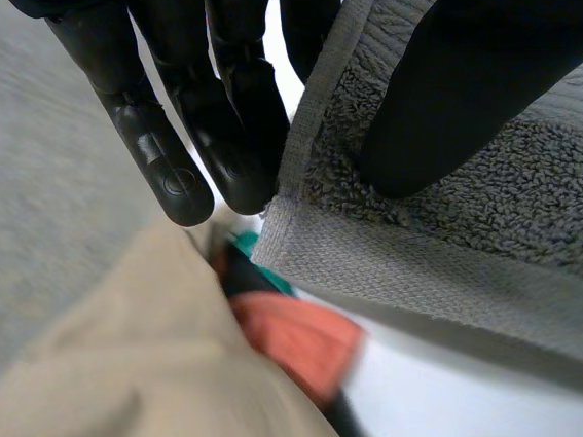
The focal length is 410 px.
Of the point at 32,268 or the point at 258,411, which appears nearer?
the point at 258,411

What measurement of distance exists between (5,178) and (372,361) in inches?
23.27

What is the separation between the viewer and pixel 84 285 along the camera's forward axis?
0.635 m

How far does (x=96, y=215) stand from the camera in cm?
64.2

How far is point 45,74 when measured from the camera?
0.602 m

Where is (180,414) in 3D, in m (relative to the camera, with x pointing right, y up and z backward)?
(-0.051, -0.090, -0.183)

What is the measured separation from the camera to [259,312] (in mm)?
294

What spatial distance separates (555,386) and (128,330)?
0.733 ft

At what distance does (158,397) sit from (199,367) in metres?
0.024

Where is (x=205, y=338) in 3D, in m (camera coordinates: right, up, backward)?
(-0.050, -0.069, -0.232)

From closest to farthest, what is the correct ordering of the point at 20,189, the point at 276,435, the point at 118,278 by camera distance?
the point at 276,435 < the point at 118,278 < the point at 20,189

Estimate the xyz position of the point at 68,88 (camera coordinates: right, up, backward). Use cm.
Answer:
(-34.2, 19.9, -61.8)

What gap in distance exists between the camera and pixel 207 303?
26.3cm

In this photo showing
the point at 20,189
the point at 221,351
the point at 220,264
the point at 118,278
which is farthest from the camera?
the point at 20,189

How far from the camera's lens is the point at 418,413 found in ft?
0.656

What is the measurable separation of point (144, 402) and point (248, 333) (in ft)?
0.369

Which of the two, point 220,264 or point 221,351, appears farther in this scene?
point 220,264

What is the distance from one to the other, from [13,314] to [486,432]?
642mm

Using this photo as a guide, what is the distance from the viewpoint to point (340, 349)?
0.786 feet

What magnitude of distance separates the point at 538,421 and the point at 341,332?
0.357ft

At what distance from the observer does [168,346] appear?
229mm

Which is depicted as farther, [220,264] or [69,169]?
[69,169]

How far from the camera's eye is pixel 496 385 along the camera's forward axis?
7.00 inches
